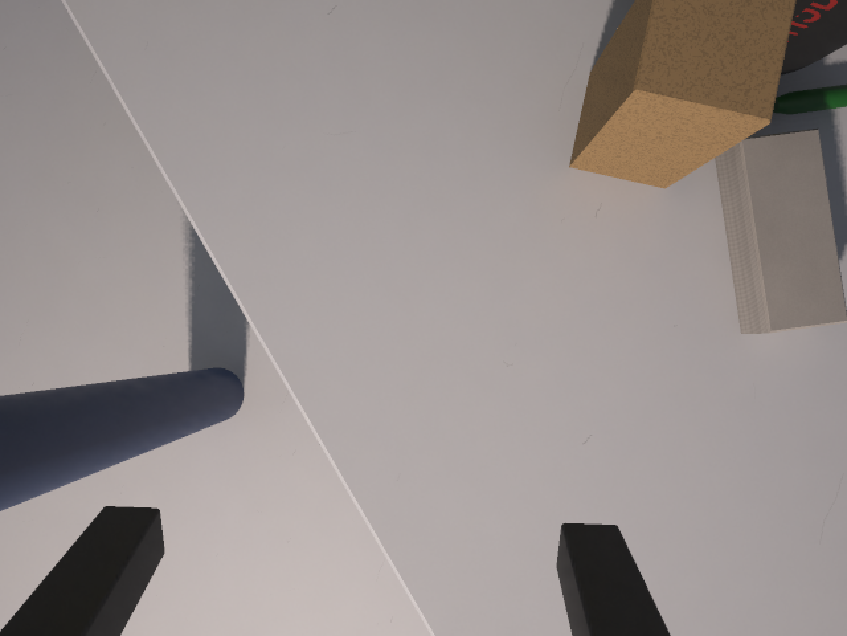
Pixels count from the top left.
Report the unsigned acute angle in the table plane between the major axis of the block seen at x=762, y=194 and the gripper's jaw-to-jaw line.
Roughly 80°

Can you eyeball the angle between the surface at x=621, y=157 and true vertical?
Roughly 0°

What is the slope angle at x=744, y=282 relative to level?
Roughly 90°

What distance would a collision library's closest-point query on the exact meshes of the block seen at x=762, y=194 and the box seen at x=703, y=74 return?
Roughly 1.9 centimetres

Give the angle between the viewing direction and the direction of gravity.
Roughly 2°

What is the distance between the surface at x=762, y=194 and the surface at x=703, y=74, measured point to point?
Roughly 9.6 centimetres

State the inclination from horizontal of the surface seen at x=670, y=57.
Roughly 0°

